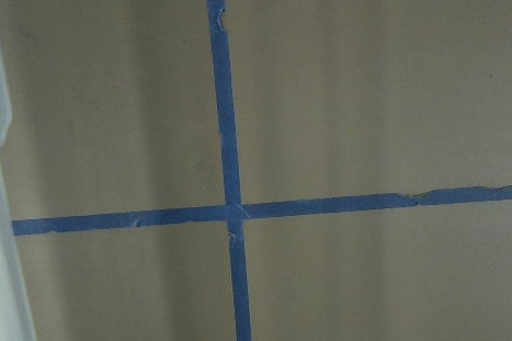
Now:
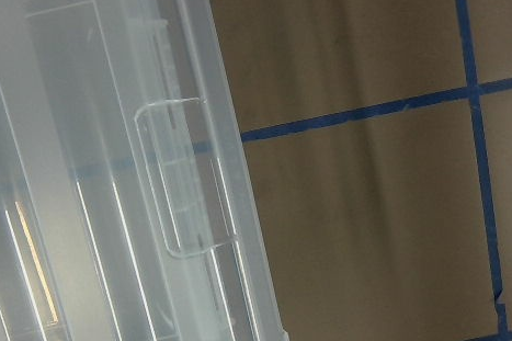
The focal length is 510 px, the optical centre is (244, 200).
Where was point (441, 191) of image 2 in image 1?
[182, 334]
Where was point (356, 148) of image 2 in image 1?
[64, 268]
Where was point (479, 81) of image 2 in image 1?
[243, 201]
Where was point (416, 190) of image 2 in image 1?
[147, 329]
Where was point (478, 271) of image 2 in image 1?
out of view
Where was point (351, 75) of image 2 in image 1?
[56, 169]
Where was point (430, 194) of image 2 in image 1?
[167, 337]
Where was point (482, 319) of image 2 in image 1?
out of view
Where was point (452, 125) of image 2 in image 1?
[201, 253]
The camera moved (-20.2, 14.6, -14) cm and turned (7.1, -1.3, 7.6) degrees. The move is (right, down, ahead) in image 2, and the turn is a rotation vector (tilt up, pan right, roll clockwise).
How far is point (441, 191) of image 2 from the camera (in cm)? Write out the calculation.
In image 1: (182, 334)
Lens distortion: small
With the camera's turn undone = (182, 334) rotated by (-7.1, 1.3, -7.6) degrees = (215, 410)
Disparity in x = 215 - 441 = -226 px
Pixels from centre = 215 - 244 = -29 px
Depth = (focal length * move right - pixels from centre * move ahead) / disparity = (510 * (-20.2) - (-29) * (-14)) / (-226) = (-10302 - 406) / (-226) = -10708 / (-226) = 47.4 cm
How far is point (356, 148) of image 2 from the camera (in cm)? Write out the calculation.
In image 1: (64, 268)
Lens distortion: small
With the camera's turn undone = (64, 268) rotated by (-7.1, 1.3, -7.6) degrees = (87, 356)
Disparity in x = 87 - 356 = -269 px
Pixels from centre = 87 - 244 = -157 px
Depth = (focal length * move right - pixels from centre * move ahead) / disparity = (510 * (-20.2) - (-157) * (-14)) / (-269) = (-10302 - 2198) / (-269) = -12500 / (-269) = 46.5 cm
